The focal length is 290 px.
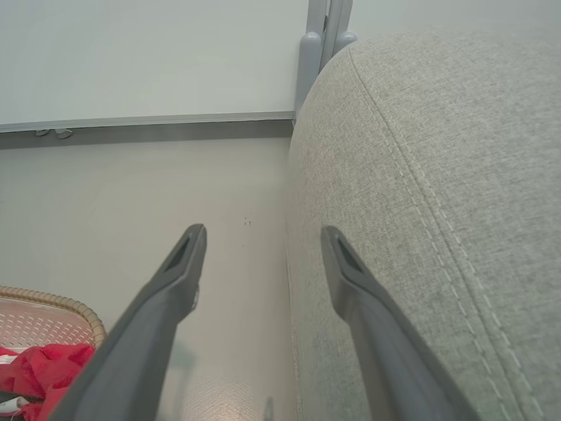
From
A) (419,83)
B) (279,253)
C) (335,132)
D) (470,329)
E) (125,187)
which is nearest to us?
(470,329)

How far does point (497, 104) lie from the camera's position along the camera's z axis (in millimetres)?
157

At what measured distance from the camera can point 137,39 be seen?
1.592ft

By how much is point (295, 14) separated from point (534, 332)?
0.56 m

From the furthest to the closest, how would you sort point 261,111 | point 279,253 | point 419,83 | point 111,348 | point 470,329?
1. point 261,111
2. point 279,253
3. point 419,83
4. point 470,329
5. point 111,348

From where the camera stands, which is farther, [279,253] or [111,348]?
[279,253]

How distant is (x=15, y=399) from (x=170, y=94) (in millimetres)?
537

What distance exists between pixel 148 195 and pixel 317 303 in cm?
47.1

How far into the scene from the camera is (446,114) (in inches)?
6.40

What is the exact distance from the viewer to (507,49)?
0.19 metres

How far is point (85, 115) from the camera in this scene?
0.57 meters

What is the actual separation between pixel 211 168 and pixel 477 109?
0.52m

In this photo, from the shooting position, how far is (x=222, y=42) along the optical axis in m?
0.51

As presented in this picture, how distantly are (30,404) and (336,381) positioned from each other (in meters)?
0.28

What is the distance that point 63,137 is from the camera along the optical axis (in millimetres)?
649

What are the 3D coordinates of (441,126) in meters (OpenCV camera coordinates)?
(0.085, -0.045, 0.159)

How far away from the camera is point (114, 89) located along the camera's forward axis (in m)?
0.54

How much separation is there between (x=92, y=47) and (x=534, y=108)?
2.054ft

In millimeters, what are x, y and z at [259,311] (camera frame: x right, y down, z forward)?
(-32, 149, 420)

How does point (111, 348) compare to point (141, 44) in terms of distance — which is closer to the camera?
point (111, 348)

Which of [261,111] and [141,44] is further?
[261,111]

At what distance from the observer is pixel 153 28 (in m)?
0.48

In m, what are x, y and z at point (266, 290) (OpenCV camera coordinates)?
(-0.022, 0.123, 0.441)
